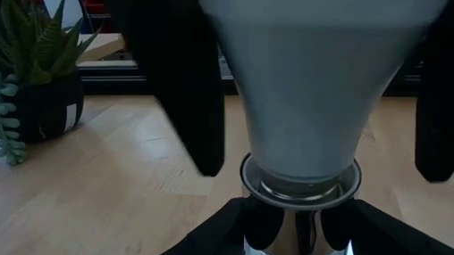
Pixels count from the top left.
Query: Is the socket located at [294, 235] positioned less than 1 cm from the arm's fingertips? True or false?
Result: False
